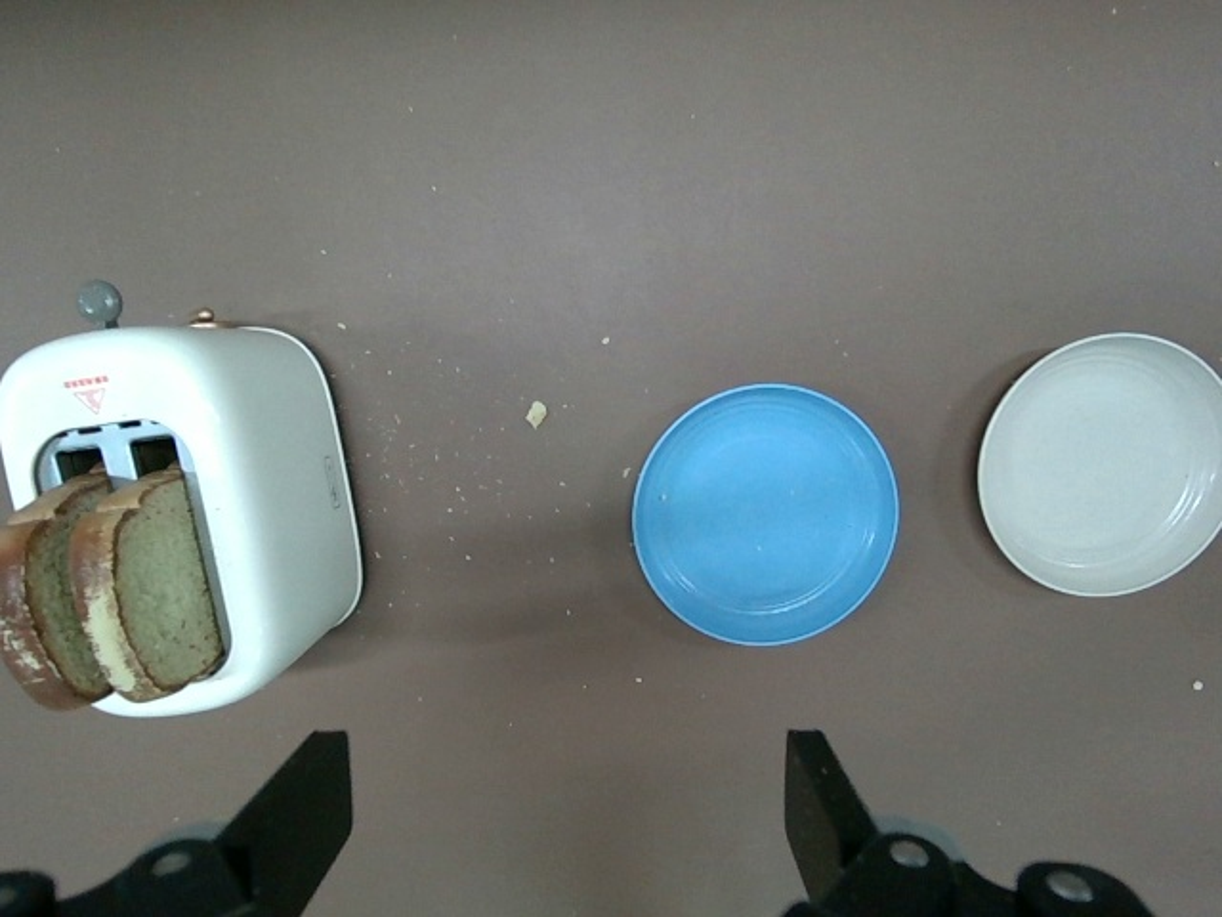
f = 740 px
**In the picture, is moving to the toaster seen at (210, 396) from the centre a move away from or towards the right edge?**
away from

**Suppose the toaster seen at (210, 396) gets flicked horizontally so it leaves the picture as soon as possible. Does it go left or right?**
left

